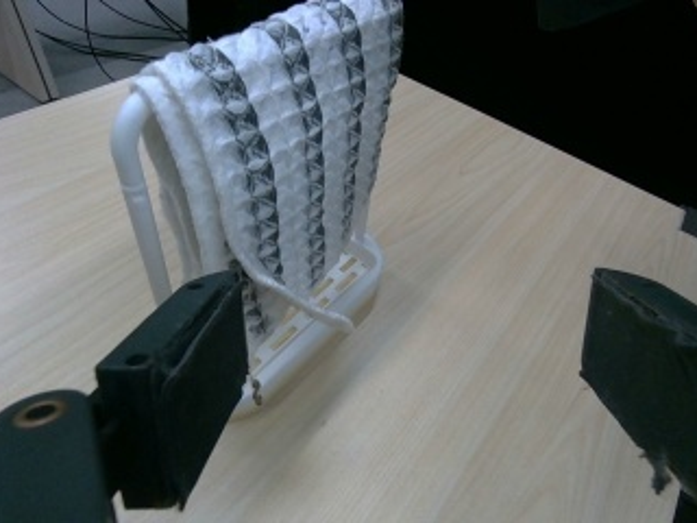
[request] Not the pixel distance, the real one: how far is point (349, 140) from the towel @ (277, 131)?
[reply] Just about 6.0 cm.
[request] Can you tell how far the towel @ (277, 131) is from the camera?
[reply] Somewhere near 17.4 cm.
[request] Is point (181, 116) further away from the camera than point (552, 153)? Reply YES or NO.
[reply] NO
